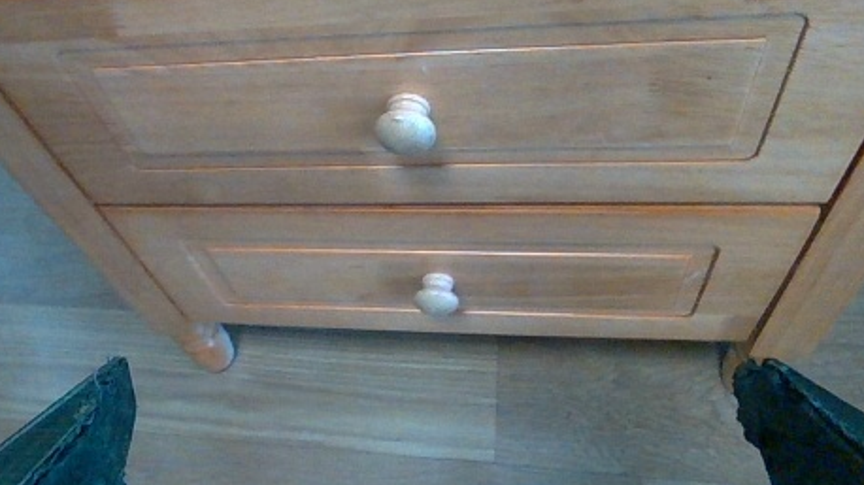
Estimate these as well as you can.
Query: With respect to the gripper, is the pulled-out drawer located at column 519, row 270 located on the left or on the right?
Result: Right
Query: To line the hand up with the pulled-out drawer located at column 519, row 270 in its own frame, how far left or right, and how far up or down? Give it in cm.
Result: Right by 7.7cm, then down by 17.4cm
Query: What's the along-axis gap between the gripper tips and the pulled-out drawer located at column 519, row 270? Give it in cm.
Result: About 27.6cm
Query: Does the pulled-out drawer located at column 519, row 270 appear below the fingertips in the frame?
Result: No
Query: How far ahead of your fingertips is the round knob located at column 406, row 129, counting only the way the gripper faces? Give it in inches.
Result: About 8.0in
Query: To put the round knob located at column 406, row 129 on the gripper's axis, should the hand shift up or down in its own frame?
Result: Down
